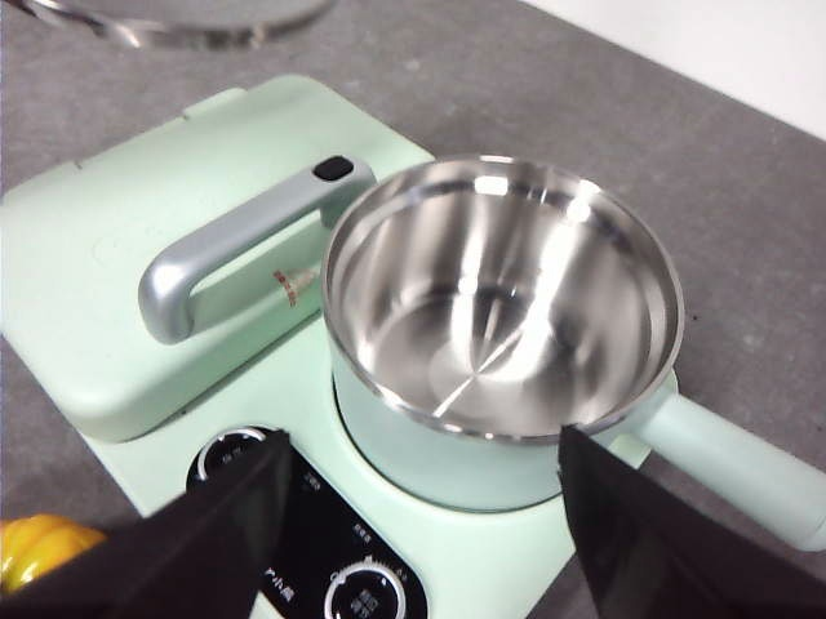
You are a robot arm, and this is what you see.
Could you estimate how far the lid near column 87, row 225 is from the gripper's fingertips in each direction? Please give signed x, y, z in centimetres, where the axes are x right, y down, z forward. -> (-18.7, -7.5, 20.0)
